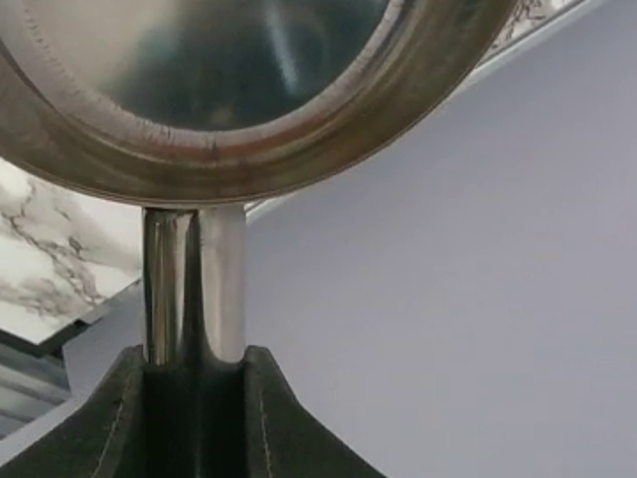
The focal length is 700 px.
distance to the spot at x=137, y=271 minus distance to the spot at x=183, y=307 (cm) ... 30
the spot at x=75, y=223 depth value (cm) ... 36
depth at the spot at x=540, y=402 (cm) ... 35
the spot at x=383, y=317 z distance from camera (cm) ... 40
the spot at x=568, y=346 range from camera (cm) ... 36
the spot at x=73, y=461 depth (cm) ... 8
